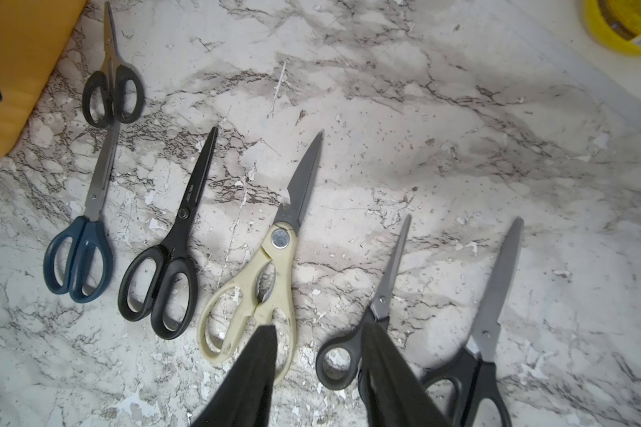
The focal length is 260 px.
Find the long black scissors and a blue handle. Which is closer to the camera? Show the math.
Long black scissors: pixel (469, 370), depth ≈ 18.3 cm
Blue handle: pixel (73, 232), depth ≈ 23.7 cm
Depths: 18.3 < 23.7
Closer: long black scissors
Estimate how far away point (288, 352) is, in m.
0.211
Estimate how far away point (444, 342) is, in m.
0.194
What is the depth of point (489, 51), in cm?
19.6
